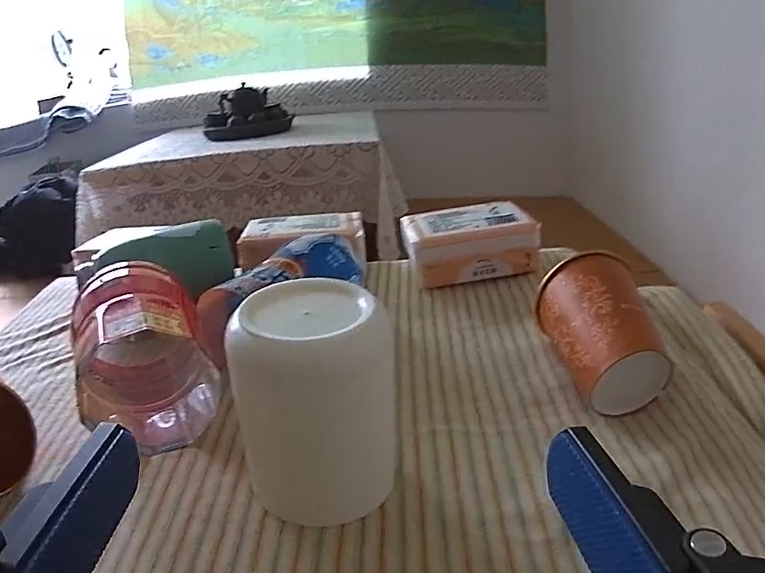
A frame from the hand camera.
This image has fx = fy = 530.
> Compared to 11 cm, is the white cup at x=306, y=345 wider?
No
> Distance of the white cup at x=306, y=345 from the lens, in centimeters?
~19.5 cm
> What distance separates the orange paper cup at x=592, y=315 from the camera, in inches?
~10.8 in
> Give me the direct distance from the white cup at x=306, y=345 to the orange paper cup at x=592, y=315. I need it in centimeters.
~17.5 cm
